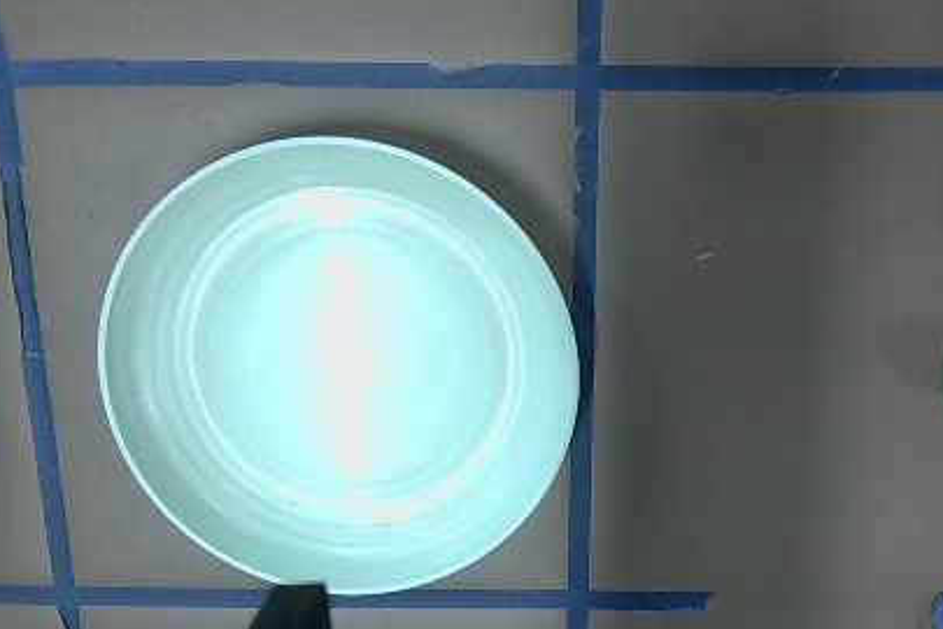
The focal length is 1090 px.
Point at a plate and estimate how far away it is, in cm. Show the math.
Location: (338, 362)
Edge pixels: (98, 365), (576, 365)
Span in the image = 576 - 98 = 478 px
Real span ≈ 19.6 cm
Distance from the camera = focal length * real span / span in the image = 1090 * 19.6 / 478 = 44.7 cm
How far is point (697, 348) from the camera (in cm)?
47.1
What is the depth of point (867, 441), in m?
0.484
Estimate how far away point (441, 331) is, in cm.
46.1
